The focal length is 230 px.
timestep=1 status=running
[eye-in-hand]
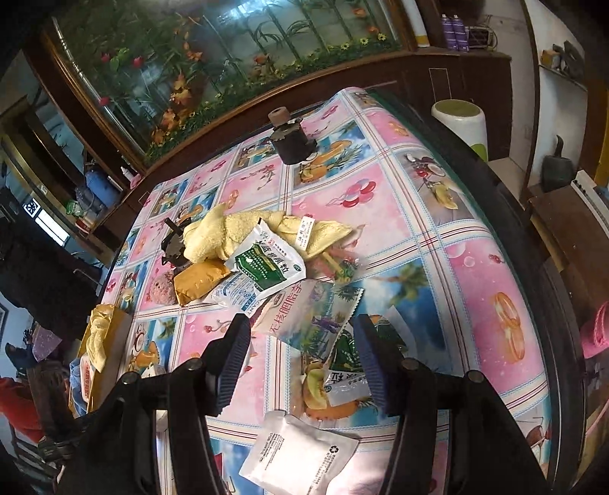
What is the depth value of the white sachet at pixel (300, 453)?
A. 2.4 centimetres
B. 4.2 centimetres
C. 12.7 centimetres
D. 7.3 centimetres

C. 12.7 centimetres

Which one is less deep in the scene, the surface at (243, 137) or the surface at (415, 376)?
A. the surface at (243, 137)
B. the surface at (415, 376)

B. the surface at (415, 376)

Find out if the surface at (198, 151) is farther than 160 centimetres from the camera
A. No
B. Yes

A. No

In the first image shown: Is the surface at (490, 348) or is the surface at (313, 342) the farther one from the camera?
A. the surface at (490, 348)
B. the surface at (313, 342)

B. the surface at (313, 342)

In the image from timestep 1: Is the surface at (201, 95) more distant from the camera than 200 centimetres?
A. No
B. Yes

A. No

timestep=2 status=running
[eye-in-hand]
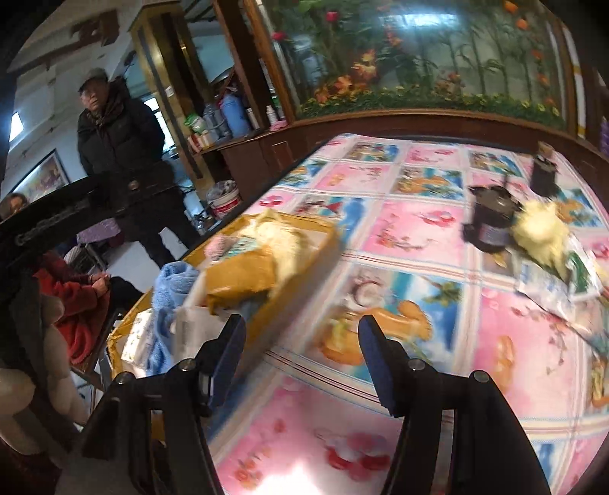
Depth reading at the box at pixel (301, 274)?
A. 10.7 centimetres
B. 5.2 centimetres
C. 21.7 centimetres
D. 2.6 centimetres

C. 21.7 centimetres

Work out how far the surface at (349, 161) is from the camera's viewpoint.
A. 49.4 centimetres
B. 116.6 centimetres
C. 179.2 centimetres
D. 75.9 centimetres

A. 49.4 centimetres

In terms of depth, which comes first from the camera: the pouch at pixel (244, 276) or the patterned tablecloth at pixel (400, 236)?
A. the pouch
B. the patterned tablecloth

A. the pouch

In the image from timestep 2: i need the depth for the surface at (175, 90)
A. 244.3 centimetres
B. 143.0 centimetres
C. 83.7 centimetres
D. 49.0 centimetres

B. 143.0 centimetres

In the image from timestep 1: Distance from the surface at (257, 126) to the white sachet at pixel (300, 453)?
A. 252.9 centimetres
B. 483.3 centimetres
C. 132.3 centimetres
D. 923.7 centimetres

C. 132.3 centimetres

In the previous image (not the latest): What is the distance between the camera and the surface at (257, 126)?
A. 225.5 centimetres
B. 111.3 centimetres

B. 111.3 centimetres

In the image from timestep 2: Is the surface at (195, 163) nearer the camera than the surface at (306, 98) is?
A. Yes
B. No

B. No

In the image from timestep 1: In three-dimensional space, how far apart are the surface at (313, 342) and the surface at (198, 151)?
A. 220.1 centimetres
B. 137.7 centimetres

B. 137.7 centimetres

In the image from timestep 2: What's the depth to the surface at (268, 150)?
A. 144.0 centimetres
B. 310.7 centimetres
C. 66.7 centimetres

A. 144.0 centimetres

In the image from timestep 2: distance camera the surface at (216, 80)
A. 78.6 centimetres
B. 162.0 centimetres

B. 162.0 centimetres

